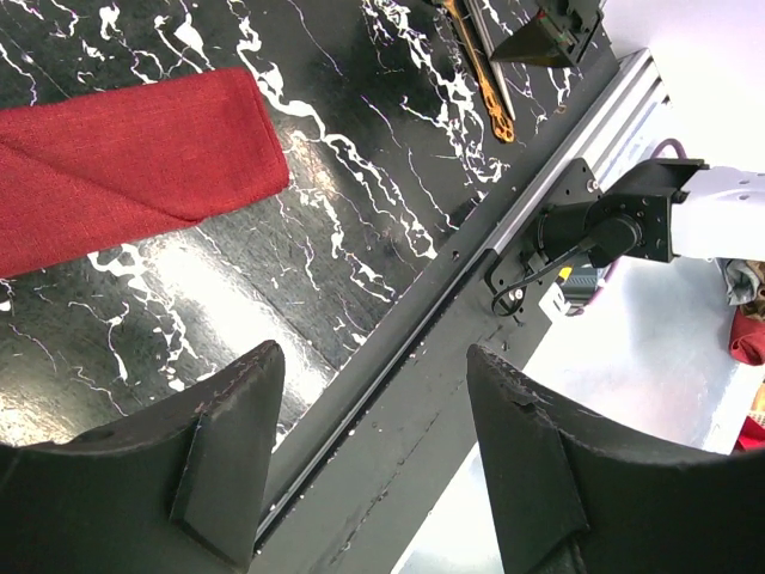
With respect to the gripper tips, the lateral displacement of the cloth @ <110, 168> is 16.6 cm to the left.
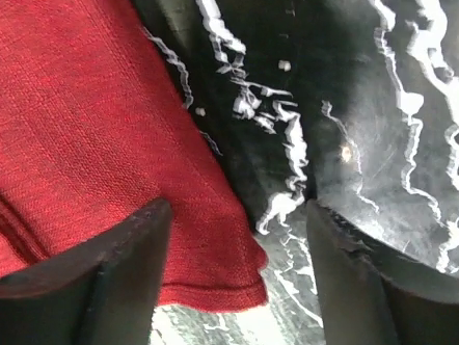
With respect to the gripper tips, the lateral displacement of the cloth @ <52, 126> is 5.9 cm to the left.
